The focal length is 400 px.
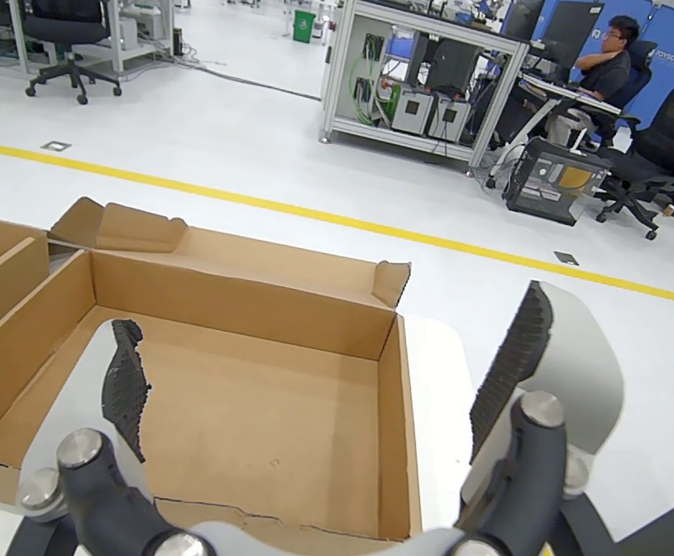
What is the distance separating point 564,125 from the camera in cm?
260.8

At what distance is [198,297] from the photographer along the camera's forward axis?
40.3cm

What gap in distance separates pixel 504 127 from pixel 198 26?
4050 millimetres

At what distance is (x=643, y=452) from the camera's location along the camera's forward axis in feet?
4.13

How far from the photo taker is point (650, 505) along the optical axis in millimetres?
1104

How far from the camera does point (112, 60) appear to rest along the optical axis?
3171mm

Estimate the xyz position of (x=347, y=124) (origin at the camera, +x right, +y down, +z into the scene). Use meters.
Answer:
(0.043, -1.031, 2.709)

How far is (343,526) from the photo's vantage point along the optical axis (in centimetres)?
28.0

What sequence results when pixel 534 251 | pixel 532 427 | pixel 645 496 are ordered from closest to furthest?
pixel 532 427, pixel 645 496, pixel 534 251

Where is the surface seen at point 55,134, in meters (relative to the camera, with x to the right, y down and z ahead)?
(-1.591, -0.805, 2.196)

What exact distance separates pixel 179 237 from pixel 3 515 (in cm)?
40.0

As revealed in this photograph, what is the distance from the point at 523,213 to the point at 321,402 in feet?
8.14

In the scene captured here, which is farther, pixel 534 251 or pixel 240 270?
pixel 534 251

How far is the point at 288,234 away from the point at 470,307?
2.859 ft

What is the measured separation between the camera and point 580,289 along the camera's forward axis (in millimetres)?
1946

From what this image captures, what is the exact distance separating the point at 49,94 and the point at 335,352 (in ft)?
10.46

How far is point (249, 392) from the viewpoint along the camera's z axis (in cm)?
36.1

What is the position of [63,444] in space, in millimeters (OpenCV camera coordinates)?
(-55, 33, 75)

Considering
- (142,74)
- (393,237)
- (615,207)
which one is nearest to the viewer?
(393,237)

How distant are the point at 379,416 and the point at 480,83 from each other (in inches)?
126.24

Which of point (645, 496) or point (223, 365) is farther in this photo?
point (645, 496)

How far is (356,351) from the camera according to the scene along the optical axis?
419 mm
